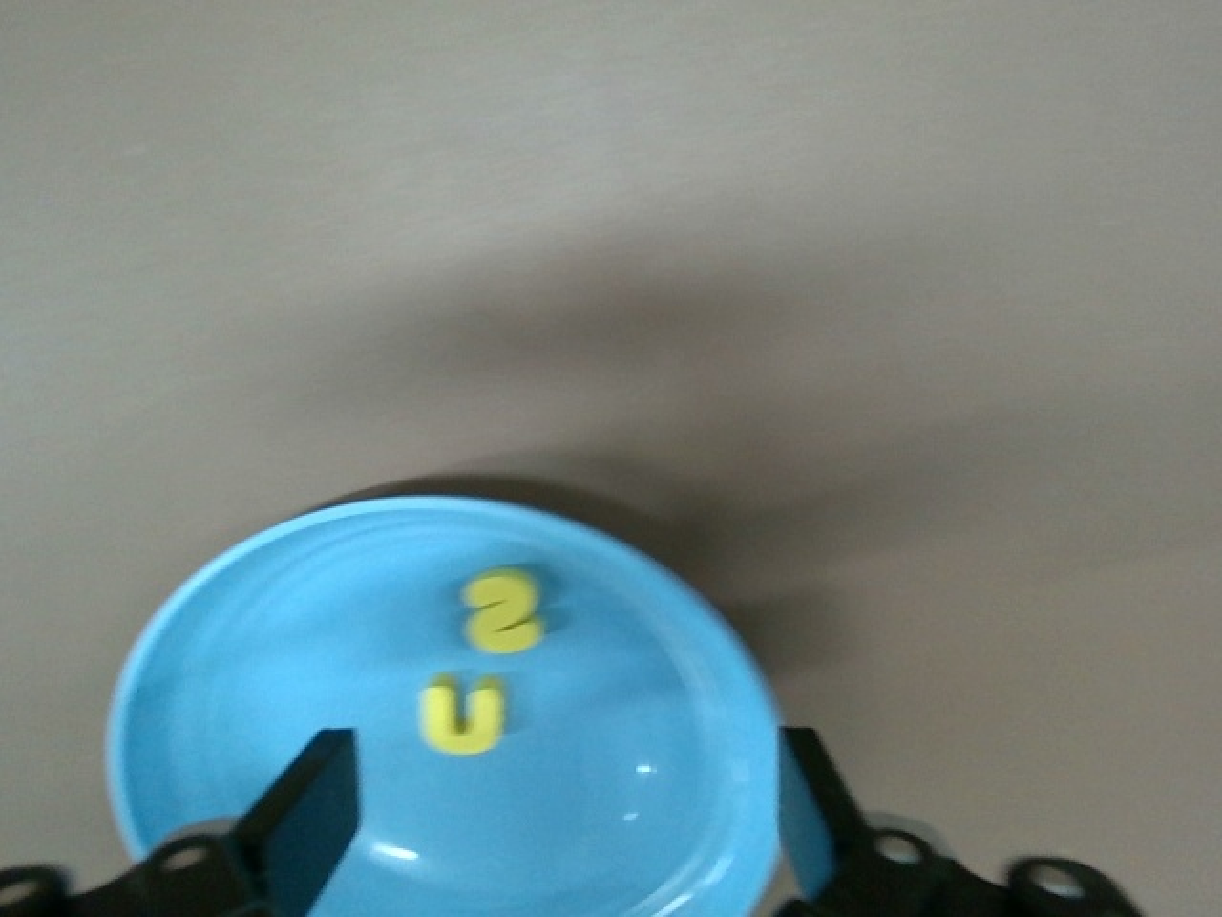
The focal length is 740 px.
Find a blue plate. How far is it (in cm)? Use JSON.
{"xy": [631, 767], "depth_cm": 23.2}
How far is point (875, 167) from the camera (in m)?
0.19
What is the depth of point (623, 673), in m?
0.22
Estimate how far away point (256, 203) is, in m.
0.19
